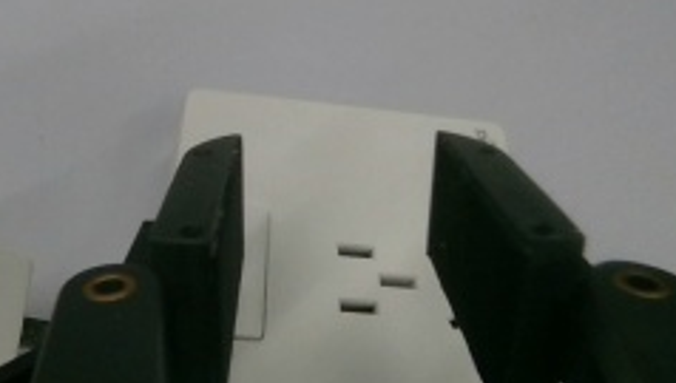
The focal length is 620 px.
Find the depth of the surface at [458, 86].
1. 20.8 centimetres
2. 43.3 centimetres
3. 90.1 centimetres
1.
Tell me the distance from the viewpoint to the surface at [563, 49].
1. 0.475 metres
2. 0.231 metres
2.
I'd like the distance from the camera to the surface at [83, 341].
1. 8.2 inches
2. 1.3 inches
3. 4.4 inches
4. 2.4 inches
4.
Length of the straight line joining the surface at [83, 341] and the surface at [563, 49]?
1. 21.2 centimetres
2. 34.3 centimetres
1.
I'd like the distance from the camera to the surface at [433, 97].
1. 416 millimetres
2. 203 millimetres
2.
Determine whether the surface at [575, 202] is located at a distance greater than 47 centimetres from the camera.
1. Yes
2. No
2.
